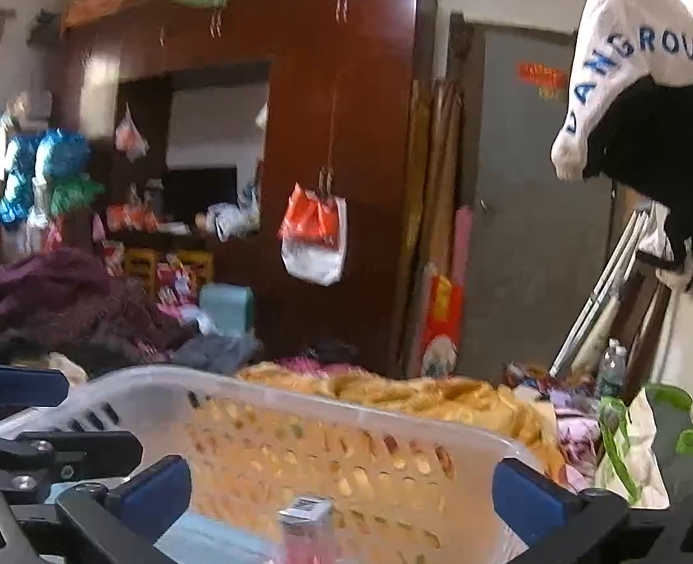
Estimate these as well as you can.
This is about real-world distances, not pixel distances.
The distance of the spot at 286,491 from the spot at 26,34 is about four hundred thirty-one centimetres.
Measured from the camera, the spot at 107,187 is two hundred ninety-six centimetres away.
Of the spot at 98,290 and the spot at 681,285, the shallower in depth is the spot at 681,285.
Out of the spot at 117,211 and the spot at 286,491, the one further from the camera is the spot at 117,211.
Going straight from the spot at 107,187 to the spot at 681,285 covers three hundred twenty centimetres.
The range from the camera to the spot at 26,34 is two hundred ninety-five centimetres.
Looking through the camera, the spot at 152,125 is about three hundred fourteen centimetres away.
